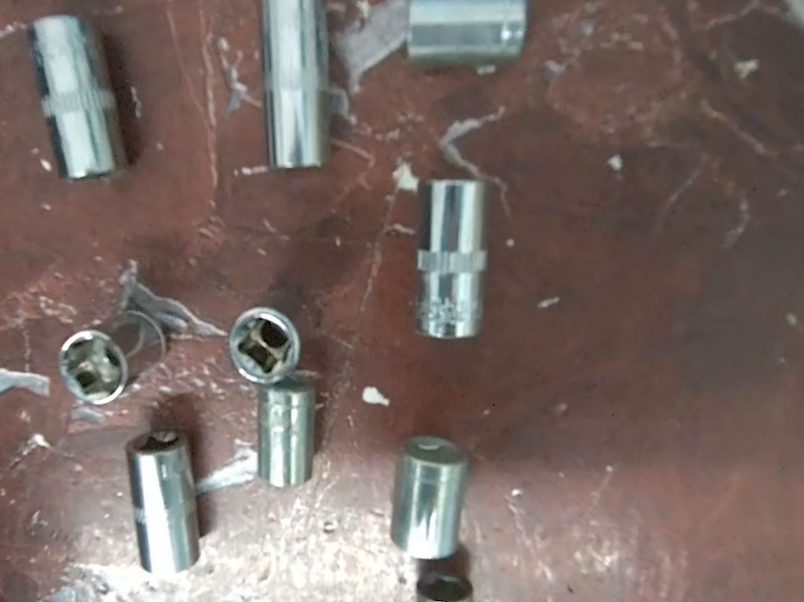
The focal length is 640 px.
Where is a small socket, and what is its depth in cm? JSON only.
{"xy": [265, 340], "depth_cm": 11.3}
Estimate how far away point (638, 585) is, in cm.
13.5
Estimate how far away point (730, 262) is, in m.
0.12
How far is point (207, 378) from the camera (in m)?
0.14
